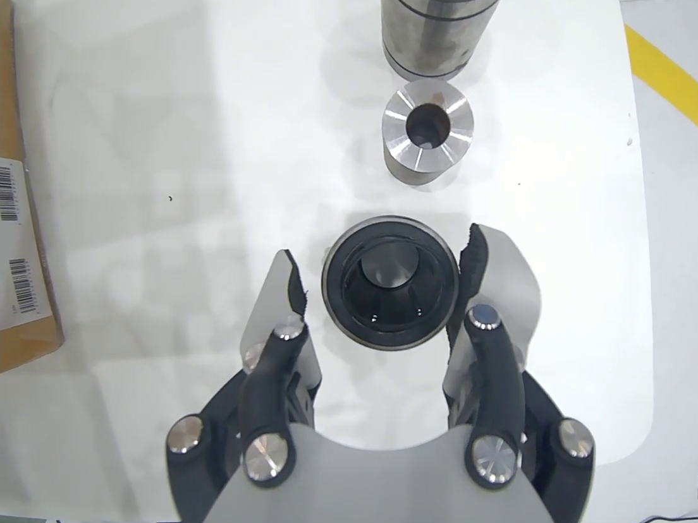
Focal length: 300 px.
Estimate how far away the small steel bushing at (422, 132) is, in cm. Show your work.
Actual size ≈ 3.7 cm
Opposite edges: (382, 132), (473, 132)
Size in pixels = 473 - 382 = 91 px
Depth = focal length · actual size / size in pixels = 300 · 3.7 / 91 = 12.2 cm
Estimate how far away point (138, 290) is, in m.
0.180
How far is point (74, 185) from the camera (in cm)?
17.4
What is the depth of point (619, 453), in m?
0.191
